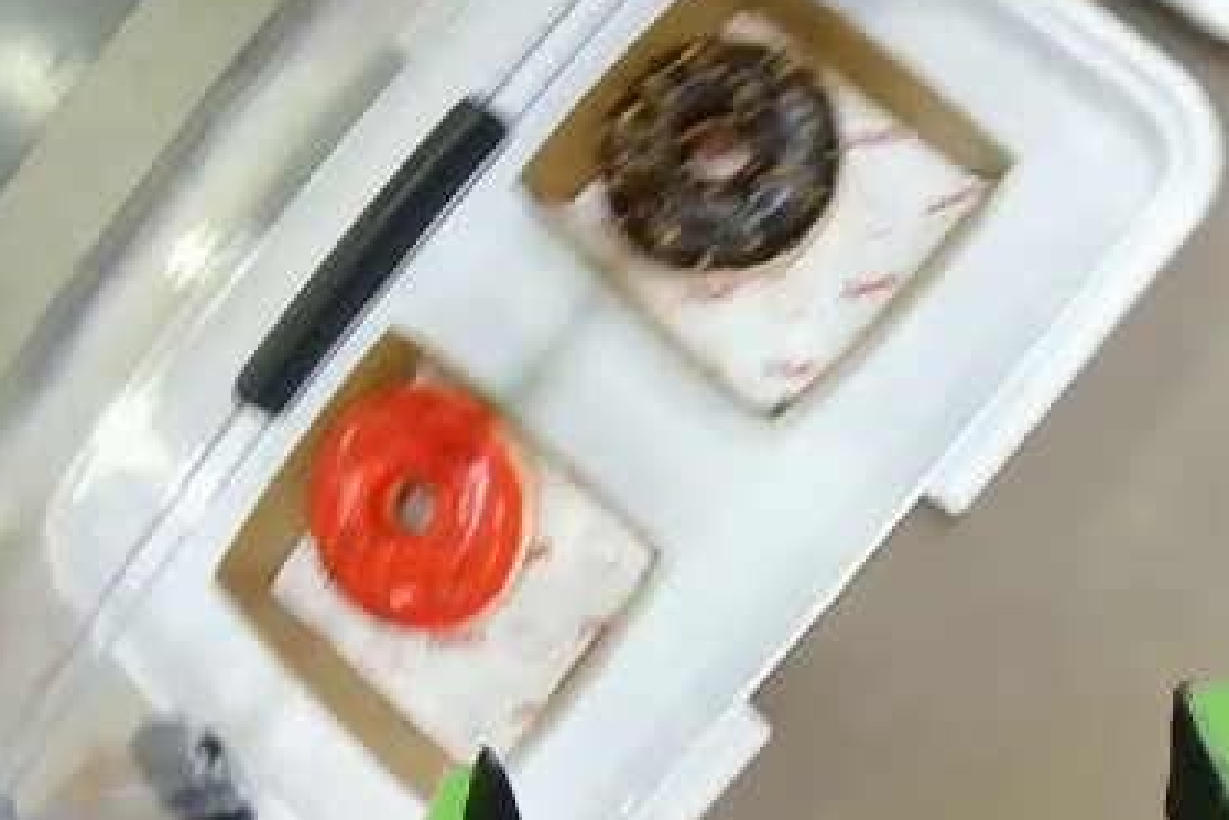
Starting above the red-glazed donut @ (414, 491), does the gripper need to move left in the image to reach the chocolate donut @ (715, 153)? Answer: no
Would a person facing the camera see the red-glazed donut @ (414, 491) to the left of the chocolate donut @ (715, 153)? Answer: no
